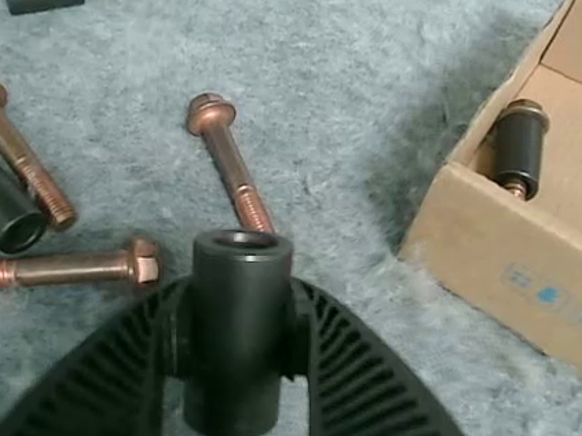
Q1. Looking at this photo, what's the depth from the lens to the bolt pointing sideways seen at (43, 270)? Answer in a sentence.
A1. It's about 19 cm away.

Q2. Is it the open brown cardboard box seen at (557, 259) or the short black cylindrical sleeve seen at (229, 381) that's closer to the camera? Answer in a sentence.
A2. The closer one is the short black cylindrical sleeve.

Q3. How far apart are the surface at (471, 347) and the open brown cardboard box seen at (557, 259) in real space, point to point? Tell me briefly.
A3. Estimated: 5 cm.

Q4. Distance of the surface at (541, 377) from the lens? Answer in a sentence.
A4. I'd estimate 20 cm.

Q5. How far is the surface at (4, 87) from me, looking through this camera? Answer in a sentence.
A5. I'd say 25 cm.

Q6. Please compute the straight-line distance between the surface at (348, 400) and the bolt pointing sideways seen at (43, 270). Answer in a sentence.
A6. It comes to 13 cm.

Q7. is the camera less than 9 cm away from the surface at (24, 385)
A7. no

